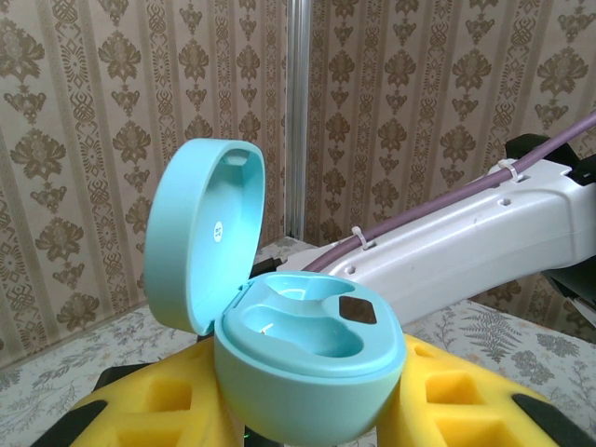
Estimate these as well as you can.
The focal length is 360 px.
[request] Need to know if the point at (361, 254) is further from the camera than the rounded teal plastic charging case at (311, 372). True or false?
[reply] True
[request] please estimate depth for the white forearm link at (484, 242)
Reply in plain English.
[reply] The white forearm link at (484, 242) sits about 7.8 inches away.
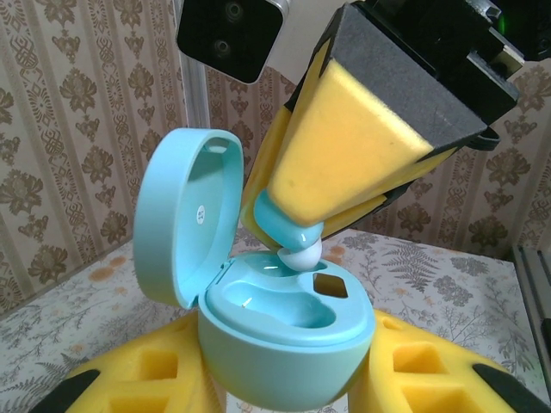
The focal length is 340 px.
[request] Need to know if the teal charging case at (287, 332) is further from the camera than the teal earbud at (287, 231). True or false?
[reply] False
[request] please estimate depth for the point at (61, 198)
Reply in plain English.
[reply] The point at (61, 198) sits about 22.9 inches away.
